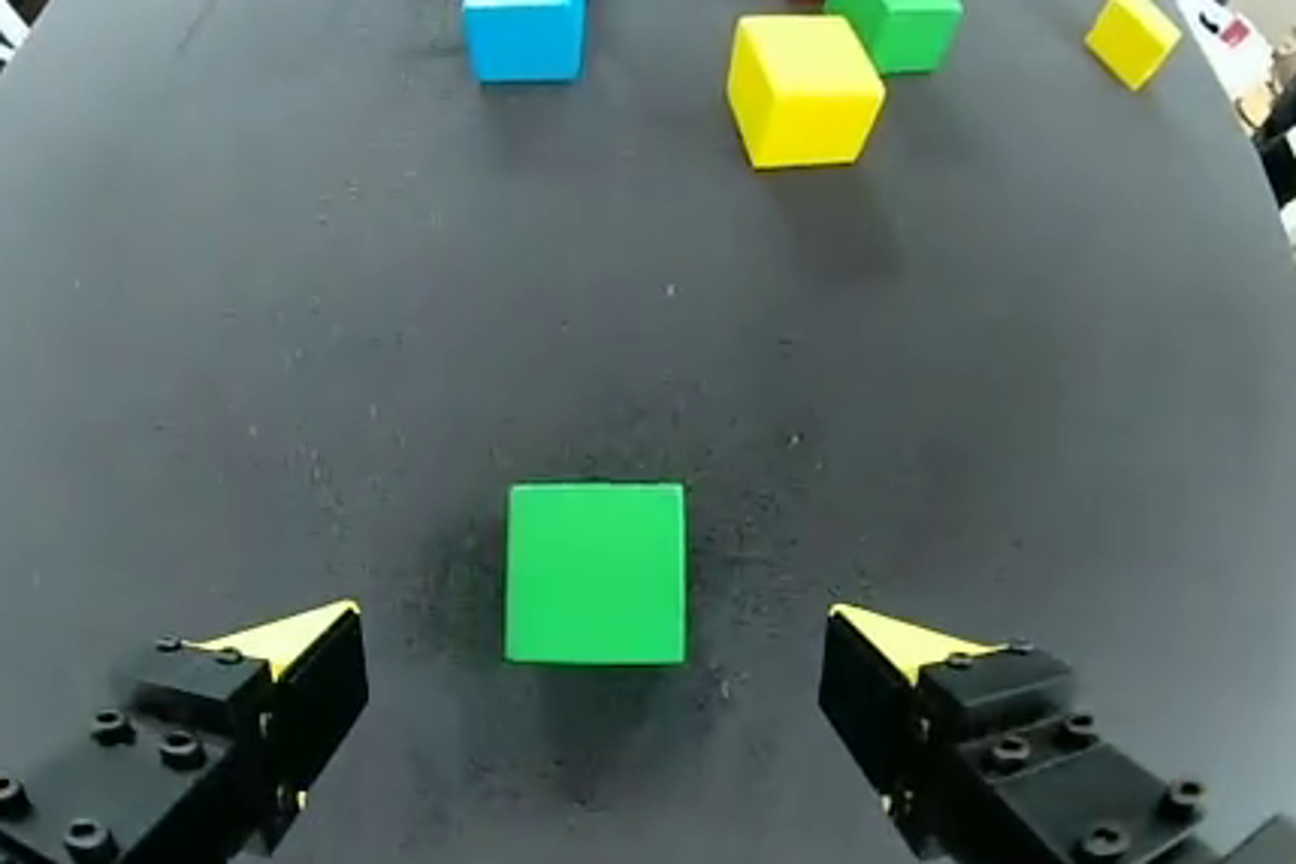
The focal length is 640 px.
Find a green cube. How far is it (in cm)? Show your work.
Position in the image: (593, 548)
Endpoints: (595, 484), (595, 663)
Apparent size = 663 - 484 = 179 px
Actual size ≈ 3.2 cm
Depth = focal length × actual size / apparent size = 640 × 3.2 / 179 = 11.4 cm
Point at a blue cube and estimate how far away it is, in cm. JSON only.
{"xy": [524, 7], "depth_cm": 14.7}
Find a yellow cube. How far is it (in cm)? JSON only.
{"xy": [808, 89], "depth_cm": 13.5}
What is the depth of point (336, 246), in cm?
16.1
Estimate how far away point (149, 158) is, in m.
0.178
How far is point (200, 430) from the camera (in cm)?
14.7
